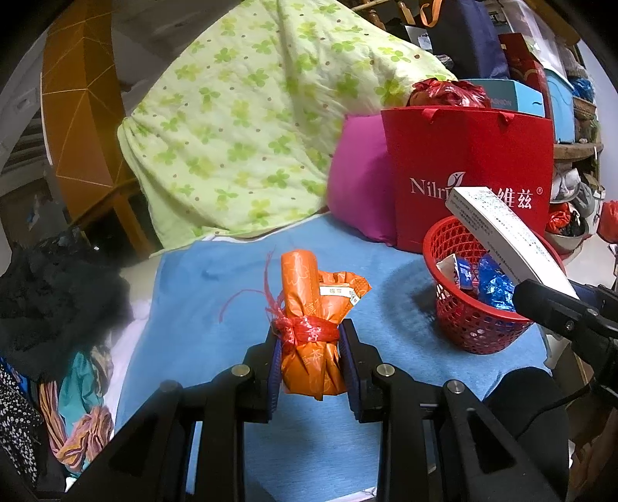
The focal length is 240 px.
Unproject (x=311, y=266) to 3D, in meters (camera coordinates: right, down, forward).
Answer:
(0.002, 0.001, 0.110)

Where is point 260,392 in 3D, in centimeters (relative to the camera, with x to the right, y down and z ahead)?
(-1.6, 4.3, 7.1)

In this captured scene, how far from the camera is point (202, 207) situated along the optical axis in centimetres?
91.3

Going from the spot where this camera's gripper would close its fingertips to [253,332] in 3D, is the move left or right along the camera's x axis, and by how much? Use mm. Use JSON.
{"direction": "left", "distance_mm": 108}

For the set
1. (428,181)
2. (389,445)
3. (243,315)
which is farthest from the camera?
(243,315)

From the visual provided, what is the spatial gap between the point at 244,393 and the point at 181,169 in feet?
3.65

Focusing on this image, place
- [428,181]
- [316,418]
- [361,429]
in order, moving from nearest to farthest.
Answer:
[361,429] < [316,418] < [428,181]

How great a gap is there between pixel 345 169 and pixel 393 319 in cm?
44.5

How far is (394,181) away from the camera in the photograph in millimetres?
435

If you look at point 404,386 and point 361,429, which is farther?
point 361,429

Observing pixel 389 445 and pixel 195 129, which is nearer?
pixel 389 445

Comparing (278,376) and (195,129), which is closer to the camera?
(278,376)

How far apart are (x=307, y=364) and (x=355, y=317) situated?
0.33 metres

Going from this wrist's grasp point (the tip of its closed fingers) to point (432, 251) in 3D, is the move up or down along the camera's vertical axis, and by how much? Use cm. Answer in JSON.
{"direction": "up", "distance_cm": 5.3}

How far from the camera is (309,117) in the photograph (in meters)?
0.83

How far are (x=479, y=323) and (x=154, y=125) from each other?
52.41 inches

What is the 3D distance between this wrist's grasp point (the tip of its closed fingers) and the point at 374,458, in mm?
229

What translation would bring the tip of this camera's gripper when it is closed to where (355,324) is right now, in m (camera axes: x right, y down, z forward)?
(0.083, 0.069, 0.261)

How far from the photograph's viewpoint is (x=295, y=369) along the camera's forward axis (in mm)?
89

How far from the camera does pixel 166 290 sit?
2.185 feet

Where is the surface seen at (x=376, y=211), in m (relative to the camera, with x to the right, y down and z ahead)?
(0.168, -0.127, 0.553)

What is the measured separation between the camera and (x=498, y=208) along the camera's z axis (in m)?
0.10

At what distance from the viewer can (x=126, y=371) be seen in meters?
0.42

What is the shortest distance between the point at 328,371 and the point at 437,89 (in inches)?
24.18

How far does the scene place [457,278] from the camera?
11.62 inches

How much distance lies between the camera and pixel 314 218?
87.6 centimetres

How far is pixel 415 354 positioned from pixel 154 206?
3.982ft
